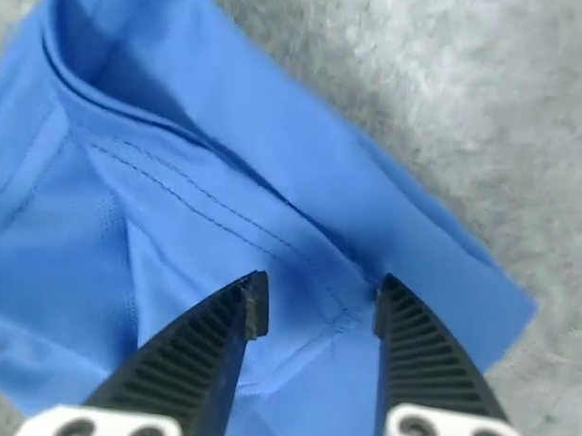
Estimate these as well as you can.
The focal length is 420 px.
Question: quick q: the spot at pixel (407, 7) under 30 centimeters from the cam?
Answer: yes

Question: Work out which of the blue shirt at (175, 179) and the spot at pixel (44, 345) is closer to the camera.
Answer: I'd say the blue shirt at (175, 179).

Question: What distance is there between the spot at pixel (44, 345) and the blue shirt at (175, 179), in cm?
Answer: My estimate is 8.2 centimeters.

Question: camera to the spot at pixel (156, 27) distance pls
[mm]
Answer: Depth: 129 millimeters.

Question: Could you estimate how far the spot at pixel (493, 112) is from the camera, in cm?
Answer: The depth is 13.8 centimeters.

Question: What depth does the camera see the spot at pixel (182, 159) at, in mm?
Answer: I'd estimate 132 millimeters.

